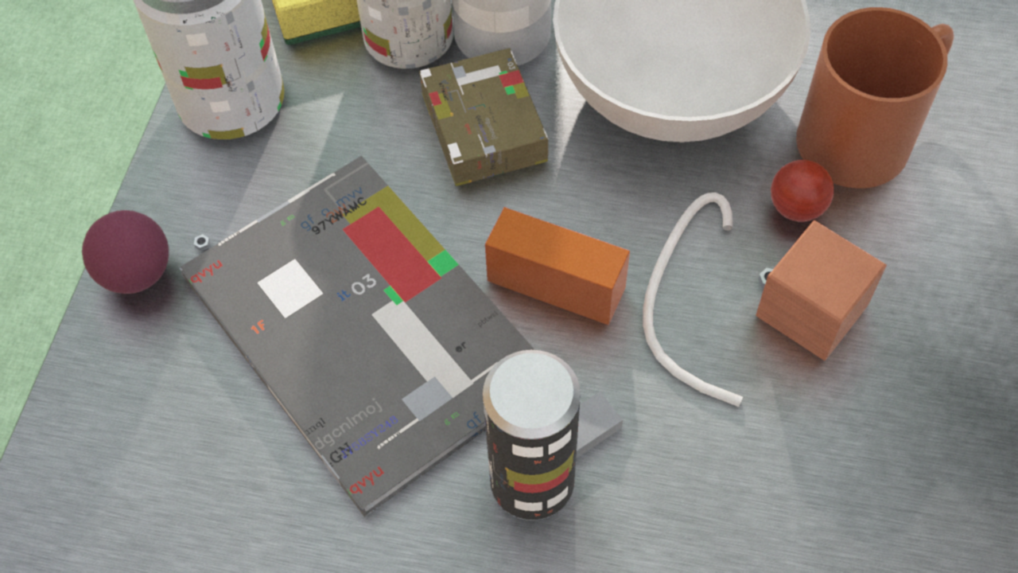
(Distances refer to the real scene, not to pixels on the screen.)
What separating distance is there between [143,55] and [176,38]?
1.26m

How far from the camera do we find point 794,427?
2.647 ft

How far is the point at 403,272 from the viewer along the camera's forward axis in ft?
2.81

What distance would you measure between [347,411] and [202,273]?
14.9 cm

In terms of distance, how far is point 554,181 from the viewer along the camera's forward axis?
2.980 feet

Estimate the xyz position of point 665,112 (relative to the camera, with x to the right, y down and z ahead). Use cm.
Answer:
(11.6, -12.9, 93.3)

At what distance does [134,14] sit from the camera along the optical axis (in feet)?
6.77

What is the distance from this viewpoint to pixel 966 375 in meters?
0.82

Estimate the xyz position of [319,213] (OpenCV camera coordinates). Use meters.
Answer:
(-0.133, -0.051, 0.881)

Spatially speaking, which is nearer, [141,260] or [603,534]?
[603,534]

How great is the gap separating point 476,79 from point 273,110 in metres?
0.15

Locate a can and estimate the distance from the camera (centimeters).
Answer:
(531, 433), 66.5 centimeters

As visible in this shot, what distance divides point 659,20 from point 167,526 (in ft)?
1.71

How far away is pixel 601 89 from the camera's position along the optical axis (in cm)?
93.5

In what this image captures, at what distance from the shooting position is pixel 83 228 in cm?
185.1

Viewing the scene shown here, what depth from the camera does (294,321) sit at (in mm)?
838

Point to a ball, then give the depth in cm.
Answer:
[125,251], 82.3 cm

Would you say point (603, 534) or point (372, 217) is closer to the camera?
point (603, 534)

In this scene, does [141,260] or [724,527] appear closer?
[724,527]
